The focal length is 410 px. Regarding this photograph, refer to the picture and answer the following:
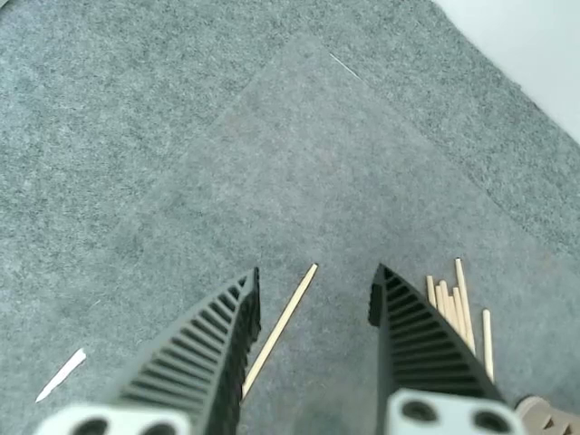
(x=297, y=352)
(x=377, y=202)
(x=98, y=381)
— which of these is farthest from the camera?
(x=377, y=202)

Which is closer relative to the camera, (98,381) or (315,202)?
(98,381)

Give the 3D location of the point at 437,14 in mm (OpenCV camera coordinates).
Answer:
(141, -193, 390)

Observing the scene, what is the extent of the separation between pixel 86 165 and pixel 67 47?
0.090 meters

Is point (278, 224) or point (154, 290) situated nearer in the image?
point (154, 290)

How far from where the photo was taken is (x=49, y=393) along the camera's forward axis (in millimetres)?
268

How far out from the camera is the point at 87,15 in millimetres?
307

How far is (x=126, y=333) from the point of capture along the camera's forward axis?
0.284 metres

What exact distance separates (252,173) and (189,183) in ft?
0.159

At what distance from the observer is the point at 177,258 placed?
0.298m

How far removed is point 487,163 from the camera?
37.8cm

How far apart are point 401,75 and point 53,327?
34.0 centimetres

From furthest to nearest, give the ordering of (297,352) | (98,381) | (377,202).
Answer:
(377,202) > (297,352) > (98,381)

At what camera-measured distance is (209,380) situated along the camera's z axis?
0.280 ft

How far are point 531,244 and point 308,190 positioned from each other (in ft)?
0.712

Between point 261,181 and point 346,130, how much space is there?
8.8cm

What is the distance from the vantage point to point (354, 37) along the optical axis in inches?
14.27

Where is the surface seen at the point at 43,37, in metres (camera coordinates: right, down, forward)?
(-0.177, -0.131, 0.297)

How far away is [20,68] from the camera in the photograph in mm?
290

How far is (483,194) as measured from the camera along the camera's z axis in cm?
37.2

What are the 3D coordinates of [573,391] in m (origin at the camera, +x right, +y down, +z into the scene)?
(0.257, 0.156, 0.367)

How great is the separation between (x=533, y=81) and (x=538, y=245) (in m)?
0.157

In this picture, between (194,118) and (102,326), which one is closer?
(102,326)
